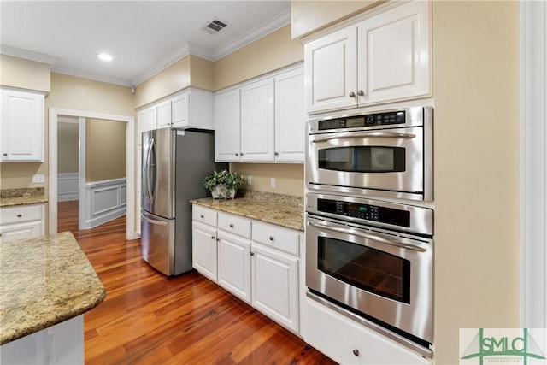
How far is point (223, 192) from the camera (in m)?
3.12
